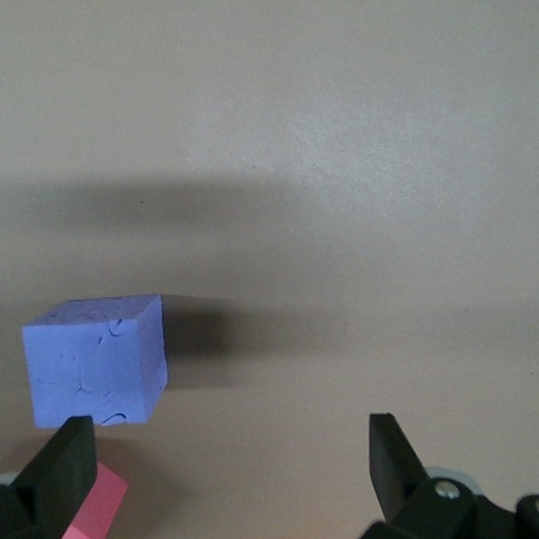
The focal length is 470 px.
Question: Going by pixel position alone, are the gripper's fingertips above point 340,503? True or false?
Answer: True.

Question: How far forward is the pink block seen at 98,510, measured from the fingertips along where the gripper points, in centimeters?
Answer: Something like 11.2 centimeters.

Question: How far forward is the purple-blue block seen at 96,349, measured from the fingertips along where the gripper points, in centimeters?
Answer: Something like 8.8 centimeters.

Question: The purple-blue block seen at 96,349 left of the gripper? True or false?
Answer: true

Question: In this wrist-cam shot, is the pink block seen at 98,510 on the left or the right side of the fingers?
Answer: Going by the photo, left.

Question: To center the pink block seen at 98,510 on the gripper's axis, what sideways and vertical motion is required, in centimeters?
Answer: Move 9.1 centimeters left and 11.4 centimeters down.

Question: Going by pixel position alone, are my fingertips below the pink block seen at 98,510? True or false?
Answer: False.

